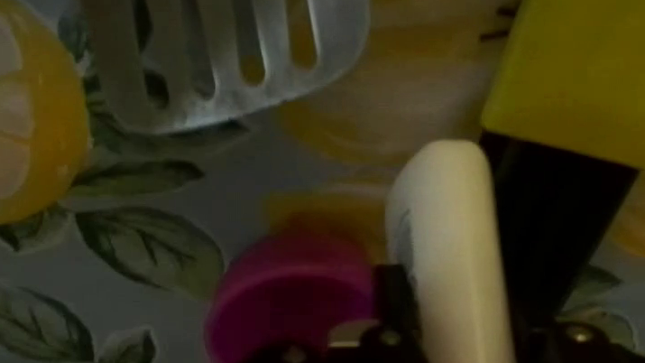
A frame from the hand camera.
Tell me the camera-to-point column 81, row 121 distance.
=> 7.5 in
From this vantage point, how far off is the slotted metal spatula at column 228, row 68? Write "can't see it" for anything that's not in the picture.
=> 6.4 in
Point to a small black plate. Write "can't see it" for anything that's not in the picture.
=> can't see it
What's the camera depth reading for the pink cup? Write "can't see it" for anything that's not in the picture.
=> 8.0 in
